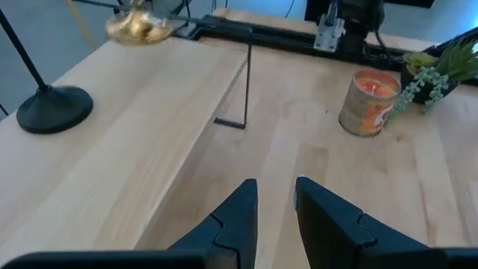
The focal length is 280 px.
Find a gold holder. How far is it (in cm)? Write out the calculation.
Location: (134, 29)
Endpoints: (124, 12), (150, 43)
Apparent size = √((150 - 124)² + (43 - 12)²) = 40 px
Actual size ≈ 4.2 cm
Depth = focal length × actual size / apparent size = 280 × 4.2 / 40 = 29.4 cm
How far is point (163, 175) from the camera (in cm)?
24.2
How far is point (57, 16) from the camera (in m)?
2.60
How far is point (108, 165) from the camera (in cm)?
24.8
